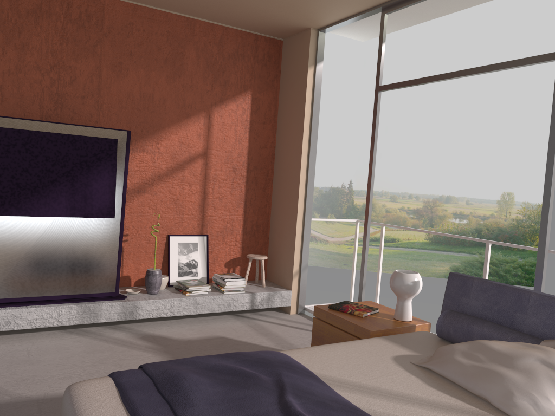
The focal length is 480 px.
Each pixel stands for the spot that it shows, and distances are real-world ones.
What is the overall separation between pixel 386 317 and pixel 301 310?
2.11 metres

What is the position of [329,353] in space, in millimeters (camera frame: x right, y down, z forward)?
(282, 785, 2592)

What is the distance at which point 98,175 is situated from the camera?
436cm

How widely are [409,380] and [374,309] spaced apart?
48.0 inches

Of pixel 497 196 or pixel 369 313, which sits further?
pixel 497 196

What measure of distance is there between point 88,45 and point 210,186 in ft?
6.11

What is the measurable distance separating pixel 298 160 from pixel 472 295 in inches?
108

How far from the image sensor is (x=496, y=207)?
69.0 feet

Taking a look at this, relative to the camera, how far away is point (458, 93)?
830 inches

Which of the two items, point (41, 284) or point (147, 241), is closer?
point (41, 284)

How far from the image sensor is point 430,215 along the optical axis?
2147 cm

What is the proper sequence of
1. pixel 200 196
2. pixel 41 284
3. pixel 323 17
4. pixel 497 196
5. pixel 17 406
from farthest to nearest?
pixel 497 196 → pixel 200 196 → pixel 323 17 → pixel 41 284 → pixel 17 406

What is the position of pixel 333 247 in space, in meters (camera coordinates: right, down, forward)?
(2.59, 1.81, 22.18)

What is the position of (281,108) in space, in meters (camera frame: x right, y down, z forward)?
(0.05, -1.17, 5.68)

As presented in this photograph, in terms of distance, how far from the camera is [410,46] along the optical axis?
69.8 ft

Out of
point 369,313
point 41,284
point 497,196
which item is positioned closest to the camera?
point 369,313

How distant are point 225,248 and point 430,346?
3.12 m

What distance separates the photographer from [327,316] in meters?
3.45

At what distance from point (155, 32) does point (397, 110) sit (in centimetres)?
1800

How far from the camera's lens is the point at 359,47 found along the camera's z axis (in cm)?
2161

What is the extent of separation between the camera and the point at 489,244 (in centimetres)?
425

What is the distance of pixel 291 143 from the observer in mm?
5457

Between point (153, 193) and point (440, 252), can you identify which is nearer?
point (153, 193)
